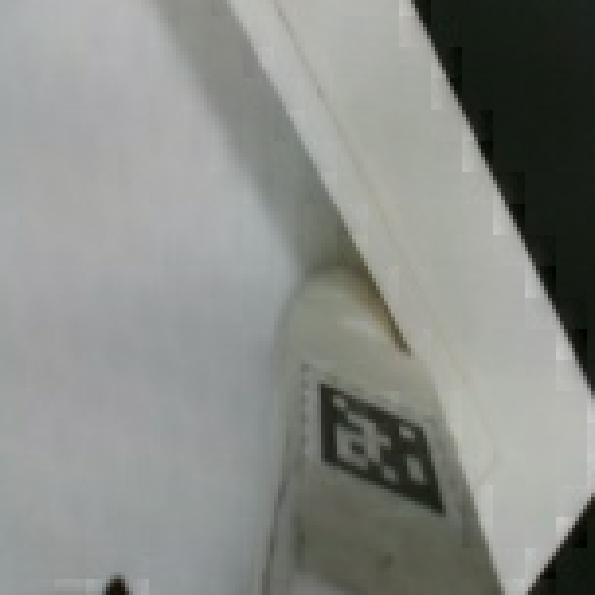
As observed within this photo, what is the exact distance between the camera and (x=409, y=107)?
0.128 meters

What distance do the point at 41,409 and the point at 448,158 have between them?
110 mm

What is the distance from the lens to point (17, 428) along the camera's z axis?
166 mm

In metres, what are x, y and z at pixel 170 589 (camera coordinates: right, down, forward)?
(-0.035, 0.045, 0.173)

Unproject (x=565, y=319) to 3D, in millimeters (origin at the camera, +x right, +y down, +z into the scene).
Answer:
(73, 3, 164)

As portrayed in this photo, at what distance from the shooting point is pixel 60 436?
0.547 feet

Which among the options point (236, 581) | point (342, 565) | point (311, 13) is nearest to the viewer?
point (342, 565)

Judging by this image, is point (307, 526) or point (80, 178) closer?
point (307, 526)

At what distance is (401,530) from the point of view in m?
0.086

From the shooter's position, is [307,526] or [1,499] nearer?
[307,526]

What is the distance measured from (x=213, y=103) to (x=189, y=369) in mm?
40

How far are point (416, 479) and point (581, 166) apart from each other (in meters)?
0.089

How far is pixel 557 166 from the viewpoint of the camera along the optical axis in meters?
0.158

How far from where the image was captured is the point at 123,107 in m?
0.154

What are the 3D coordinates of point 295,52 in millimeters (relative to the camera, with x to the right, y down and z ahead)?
(0, -28, 127)

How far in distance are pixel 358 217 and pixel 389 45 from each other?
21 millimetres

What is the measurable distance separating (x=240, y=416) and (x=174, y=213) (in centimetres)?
3.5

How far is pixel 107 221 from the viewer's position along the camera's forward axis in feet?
0.520

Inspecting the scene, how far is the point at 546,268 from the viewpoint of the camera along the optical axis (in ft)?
0.530

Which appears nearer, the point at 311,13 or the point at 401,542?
the point at 401,542

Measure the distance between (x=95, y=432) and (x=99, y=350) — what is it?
1.3 centimetres

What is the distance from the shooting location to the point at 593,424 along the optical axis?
138mm

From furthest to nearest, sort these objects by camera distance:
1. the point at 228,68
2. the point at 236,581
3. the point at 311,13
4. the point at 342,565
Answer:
the point at 236,581 → the point at 228,68 → the point at 311,13 → the point at 342,565
